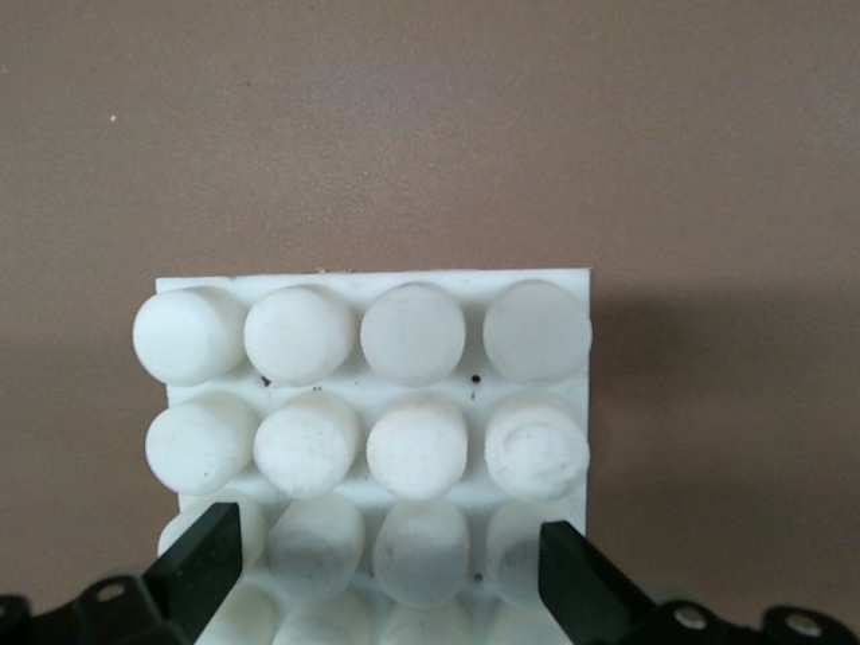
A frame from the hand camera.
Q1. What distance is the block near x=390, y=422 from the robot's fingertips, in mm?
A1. Roughly 45 millimetres.

